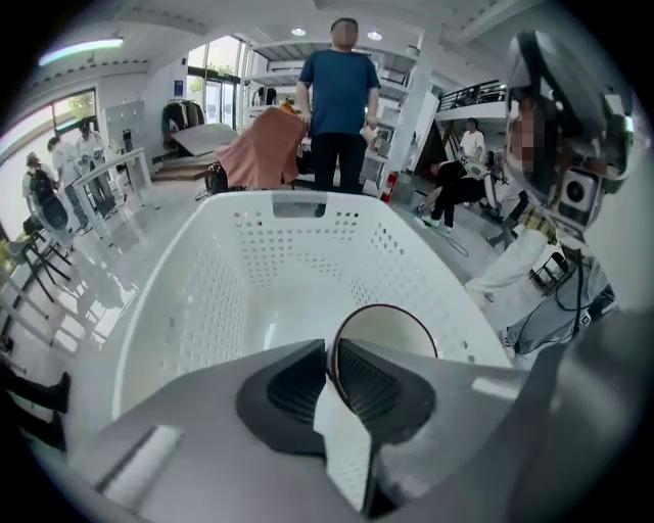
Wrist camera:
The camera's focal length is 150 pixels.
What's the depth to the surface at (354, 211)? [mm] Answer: About 243 mm
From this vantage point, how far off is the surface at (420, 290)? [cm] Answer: About 17.0 cm
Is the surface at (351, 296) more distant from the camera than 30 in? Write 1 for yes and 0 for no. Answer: 0
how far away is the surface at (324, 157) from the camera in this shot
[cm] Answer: About 110.2 cm
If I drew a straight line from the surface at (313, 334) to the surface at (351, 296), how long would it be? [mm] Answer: About 118 mm
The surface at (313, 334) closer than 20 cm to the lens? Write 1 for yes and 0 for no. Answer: 0
